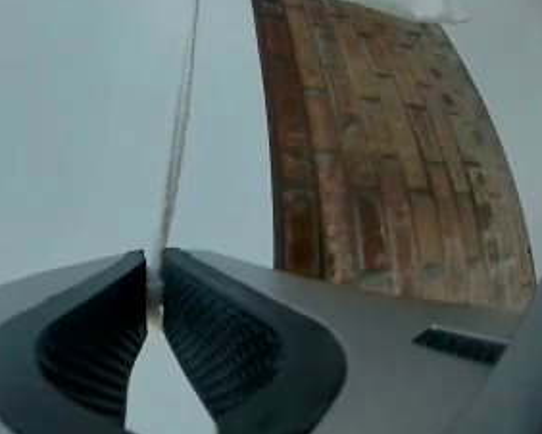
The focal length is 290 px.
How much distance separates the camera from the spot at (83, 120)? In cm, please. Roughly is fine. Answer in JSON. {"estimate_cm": 20}
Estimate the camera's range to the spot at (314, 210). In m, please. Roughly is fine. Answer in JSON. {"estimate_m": 0.45}
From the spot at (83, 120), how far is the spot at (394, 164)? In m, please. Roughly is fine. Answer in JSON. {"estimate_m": 0.50}
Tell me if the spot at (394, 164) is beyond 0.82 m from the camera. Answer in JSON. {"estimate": false}
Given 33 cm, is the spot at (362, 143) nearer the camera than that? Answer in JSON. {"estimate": false}
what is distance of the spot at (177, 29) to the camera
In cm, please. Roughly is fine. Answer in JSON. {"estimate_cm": 26}
